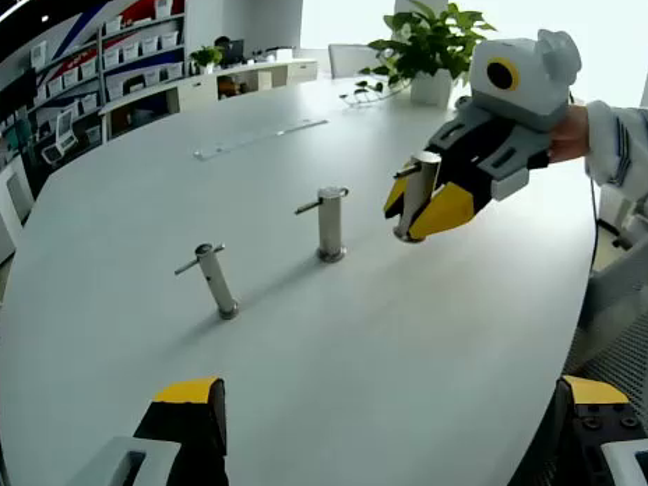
Question: Give an estimate of the distance between pixel <186, 64> and the white power strip at <260, 136>.
a: 4658 millimetres
b: 9220 millimetres
Answer: a

Question: From where the camera stands, is pixel <397, 323> or the white power strip at <260, 136> closer?
a: the white power strip at <260, 136>
b: pixel <397, 323>
Answer: b

Question: distance camera pixel <169, 281>
a: 255 millimetres
b: 178 millimetres
Answer: a

Question: Judging by depth only, is pixel <469, 112> nearer to the viewer than the potted plant at <428, 45>?
a: No
b: Yes
Answer: b

Question: If I drew a straight line from the potted plant at <428, 45> to pixel <469, 112>, how long would it be?
a: 672 millimetres
b: 356 millimetres
Answer: a

Question: From this vantage point, how far off is pixel <286, 200>?
a: 193 millimetres
b: 355 millimetres
c: 105 millimetres
d: 654 millimetres
Answer: b

Question: Which one's further back, pixel <186, 64> or pixel <155, 367>?
a: pixel <155, 367>
b: pixel <186, 64>
Answer: b

